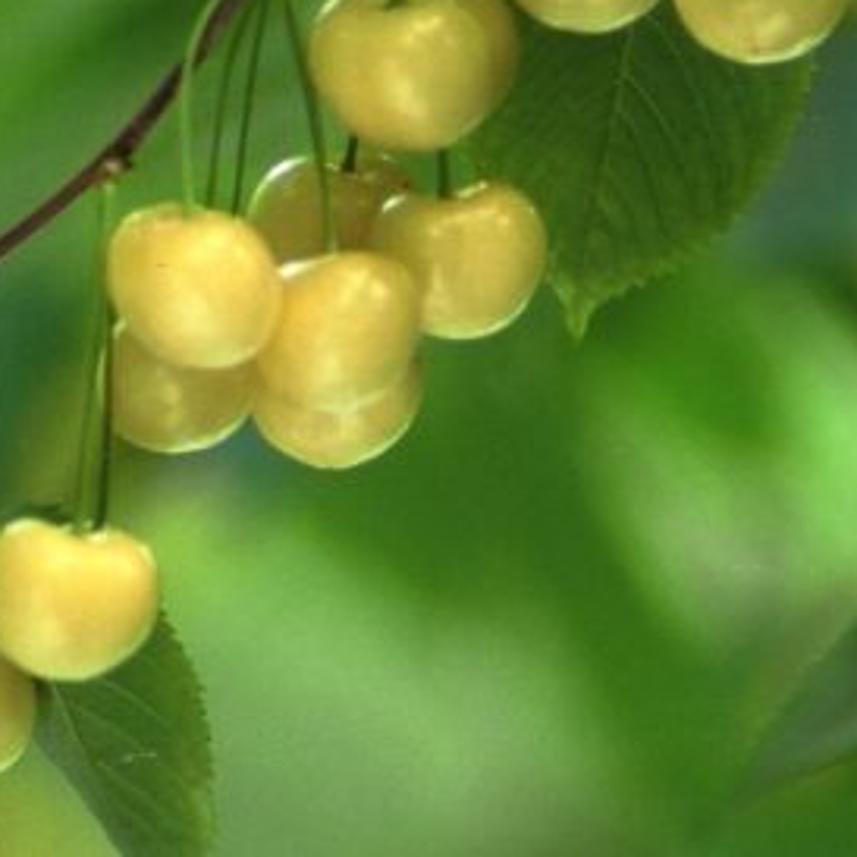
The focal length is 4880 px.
what is distance between the pale yellow fruit at (412,64) and the point at (306,356)
Give it in cm. Format: JSON -> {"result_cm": 3}
Give me the range from the camera to the pale yellow fruit at (412,64). Give it in cm. Format: JSON -> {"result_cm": 51}
Give the depth of the point at (334,280) relative to the camera. Give it in cm. Format: JSON -> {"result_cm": 51}
I'd like the distance from the camera to the point at (431,277). Give it in cm. Format: JSON -> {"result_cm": 52}
Compute the norm of the vector from the point at (208,331) to the point at (431,277). Give it in cm. Format: JSON -> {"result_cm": 3}
Give me the range from the camera to the point at (306,356). Give it in cm. Format: JSON -> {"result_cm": 51}
What's the camera's distance to the point at (208,331)? Give it in cm. Format: JSON -> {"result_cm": 51}
